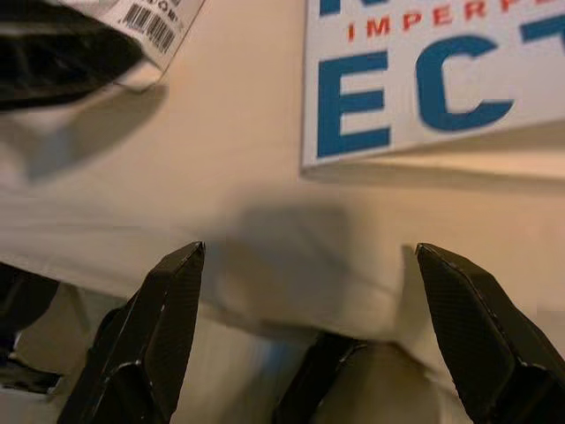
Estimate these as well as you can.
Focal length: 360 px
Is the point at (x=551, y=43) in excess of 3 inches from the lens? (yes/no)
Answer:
yes
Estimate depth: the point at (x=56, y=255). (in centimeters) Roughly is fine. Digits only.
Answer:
16
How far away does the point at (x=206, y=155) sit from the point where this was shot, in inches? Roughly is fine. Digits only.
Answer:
5
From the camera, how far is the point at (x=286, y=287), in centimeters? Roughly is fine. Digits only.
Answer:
14
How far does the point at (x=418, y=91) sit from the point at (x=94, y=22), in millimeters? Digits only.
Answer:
102
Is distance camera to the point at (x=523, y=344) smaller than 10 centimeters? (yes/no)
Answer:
yes
